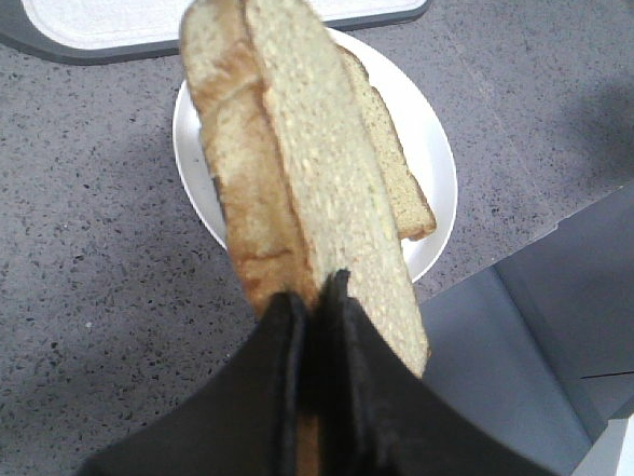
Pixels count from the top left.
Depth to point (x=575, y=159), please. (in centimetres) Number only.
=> 44
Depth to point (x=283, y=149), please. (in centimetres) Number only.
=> 12
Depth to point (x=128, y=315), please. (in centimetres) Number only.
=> 26
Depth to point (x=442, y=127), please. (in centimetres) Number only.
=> 36
